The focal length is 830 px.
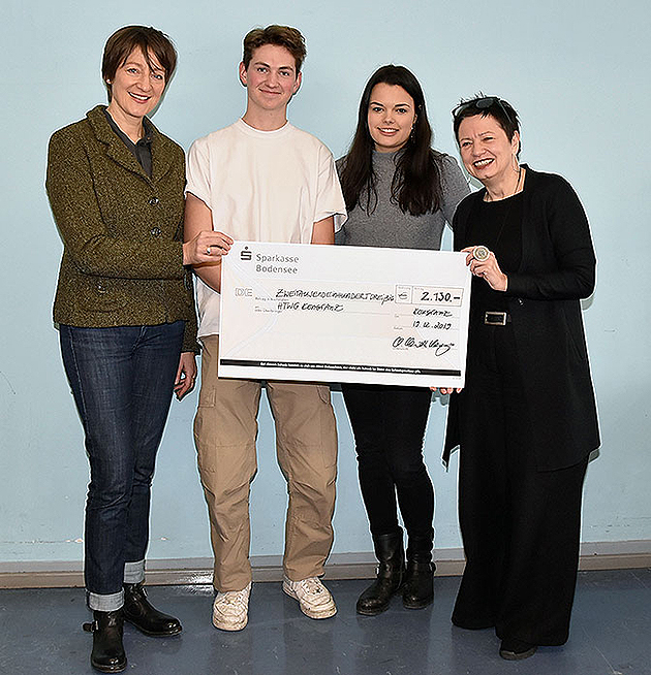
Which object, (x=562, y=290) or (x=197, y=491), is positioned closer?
(x=562, y=290)

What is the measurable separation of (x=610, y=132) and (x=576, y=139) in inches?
5.1

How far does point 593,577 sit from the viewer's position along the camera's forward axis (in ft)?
9.98

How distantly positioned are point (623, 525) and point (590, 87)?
64.9 inches

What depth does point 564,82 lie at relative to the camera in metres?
2.97

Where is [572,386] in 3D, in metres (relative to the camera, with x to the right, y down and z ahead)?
(0.70, 0.14, 2.35)

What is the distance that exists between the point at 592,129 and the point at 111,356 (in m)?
1.91

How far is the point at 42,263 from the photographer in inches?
112

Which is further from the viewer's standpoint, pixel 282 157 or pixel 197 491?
pixel 197 491

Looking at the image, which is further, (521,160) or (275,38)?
(521,160)

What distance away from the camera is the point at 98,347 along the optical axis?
2.24m

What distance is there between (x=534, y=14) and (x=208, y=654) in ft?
7.89

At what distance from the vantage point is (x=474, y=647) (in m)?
2.50

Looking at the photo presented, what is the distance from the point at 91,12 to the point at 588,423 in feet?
6.81

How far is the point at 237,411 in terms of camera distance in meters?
2.54

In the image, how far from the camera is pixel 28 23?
2.74 metres

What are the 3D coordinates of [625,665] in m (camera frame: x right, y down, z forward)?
(0.88, 0.96, 2.41)

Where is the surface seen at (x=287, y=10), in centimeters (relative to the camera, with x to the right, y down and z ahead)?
(-13, -112, 283)

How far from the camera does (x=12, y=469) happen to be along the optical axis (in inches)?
115

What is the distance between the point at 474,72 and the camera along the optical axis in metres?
2.94

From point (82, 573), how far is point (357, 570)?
38.9 inches
